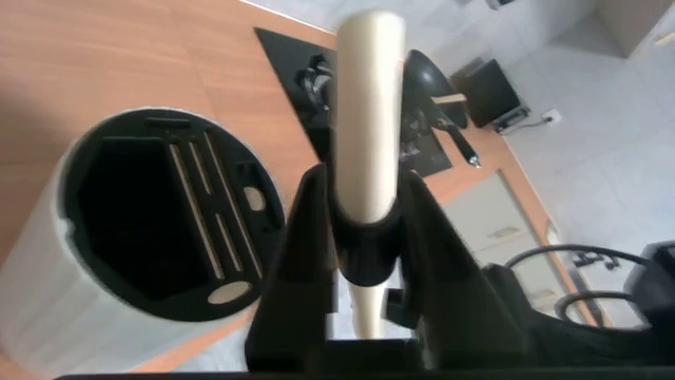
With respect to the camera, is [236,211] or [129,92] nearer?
[236,211]

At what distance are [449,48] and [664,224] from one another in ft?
4.320

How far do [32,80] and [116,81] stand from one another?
3.49 inches

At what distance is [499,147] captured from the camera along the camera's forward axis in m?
1.820

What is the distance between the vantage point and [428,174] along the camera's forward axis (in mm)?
1089

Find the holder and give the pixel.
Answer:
(63,263)

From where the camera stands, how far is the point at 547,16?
142.3 centimetres

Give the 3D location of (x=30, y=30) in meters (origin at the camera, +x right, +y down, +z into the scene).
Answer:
(-0.337, -0.178, 0.367)

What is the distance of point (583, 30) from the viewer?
160.6 cm

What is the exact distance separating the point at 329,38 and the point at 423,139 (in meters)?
0.446

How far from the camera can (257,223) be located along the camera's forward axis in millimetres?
229

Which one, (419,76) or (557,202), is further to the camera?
(557,202)

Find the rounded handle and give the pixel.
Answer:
(368,126)

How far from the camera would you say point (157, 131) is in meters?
0.203

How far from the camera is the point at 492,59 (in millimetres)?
1653

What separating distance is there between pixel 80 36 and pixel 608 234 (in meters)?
2.174

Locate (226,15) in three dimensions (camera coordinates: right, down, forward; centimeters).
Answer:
(-22.3, -35.5, 67.5)

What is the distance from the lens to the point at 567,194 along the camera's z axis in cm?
180.2

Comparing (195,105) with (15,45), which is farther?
(195,105)
